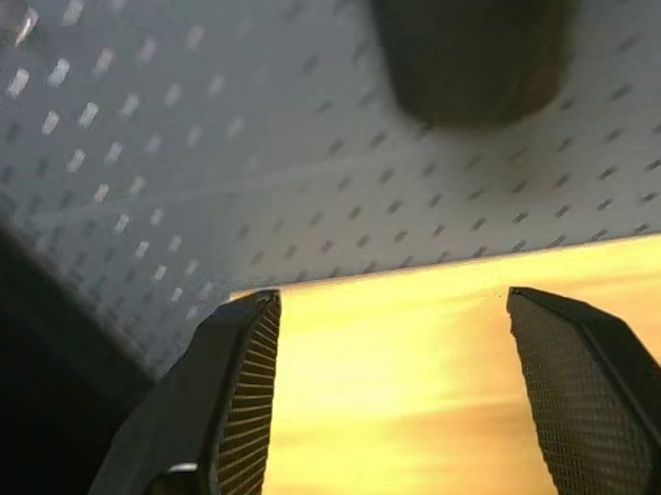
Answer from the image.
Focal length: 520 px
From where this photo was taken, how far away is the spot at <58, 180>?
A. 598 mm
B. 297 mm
B
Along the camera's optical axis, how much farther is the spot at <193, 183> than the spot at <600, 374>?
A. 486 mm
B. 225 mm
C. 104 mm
B
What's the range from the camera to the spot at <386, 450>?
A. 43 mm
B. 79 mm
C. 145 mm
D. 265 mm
D
